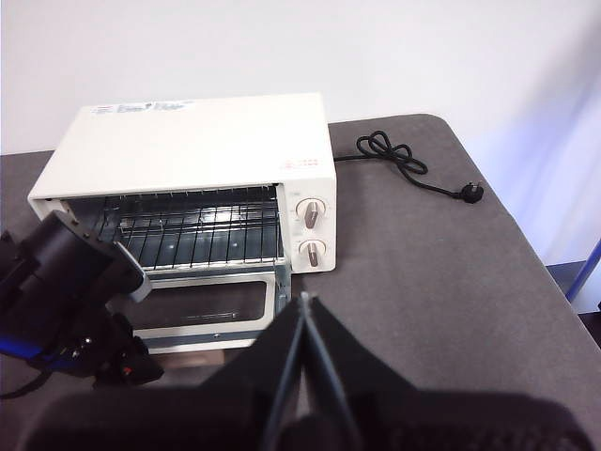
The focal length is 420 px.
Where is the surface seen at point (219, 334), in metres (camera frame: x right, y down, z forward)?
(-0.113, 0.141, 0.543)

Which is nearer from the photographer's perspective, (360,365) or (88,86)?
(360,365)

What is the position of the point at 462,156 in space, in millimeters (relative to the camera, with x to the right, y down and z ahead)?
(312, -137, 856)

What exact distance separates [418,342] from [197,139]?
1.301 feet

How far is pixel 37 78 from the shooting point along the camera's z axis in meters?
0.796

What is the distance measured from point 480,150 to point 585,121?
10.25 inches

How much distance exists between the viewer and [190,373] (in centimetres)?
53.8

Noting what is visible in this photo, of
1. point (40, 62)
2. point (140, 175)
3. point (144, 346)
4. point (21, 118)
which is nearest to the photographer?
point (144, 346)

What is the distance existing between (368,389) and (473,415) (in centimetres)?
2.6

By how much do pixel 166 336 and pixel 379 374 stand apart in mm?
507

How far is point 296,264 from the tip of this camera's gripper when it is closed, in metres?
0.470

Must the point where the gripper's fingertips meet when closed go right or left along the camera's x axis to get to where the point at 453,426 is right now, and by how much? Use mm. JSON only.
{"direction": "right", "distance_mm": 18}

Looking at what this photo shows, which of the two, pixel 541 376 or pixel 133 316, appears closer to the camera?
pixel 541 376

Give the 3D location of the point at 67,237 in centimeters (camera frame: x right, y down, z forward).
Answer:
(-19.0, 1.0, 33.7)

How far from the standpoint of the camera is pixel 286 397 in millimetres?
92

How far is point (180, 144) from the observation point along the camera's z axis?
0.547 m

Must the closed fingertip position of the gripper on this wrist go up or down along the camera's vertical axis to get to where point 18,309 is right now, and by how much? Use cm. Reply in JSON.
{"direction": "down", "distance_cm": 3.9}

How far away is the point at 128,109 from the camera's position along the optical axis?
2.011 ft

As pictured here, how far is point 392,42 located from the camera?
83.7 centimetres

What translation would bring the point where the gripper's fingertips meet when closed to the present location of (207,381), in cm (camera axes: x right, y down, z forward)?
(-1.9, 0.4, -5.4)

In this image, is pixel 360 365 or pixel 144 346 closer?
pixel 360 365

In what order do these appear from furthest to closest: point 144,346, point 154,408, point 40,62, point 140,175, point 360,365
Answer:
point 40,62, point 140,175, point 144,346, point 360,365, point 154,408

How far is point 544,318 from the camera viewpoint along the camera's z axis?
585mm

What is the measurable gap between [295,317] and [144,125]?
0.543m

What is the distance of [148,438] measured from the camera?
0.172 ft

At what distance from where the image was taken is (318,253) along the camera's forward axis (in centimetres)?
58.7

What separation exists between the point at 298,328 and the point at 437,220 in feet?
2.166
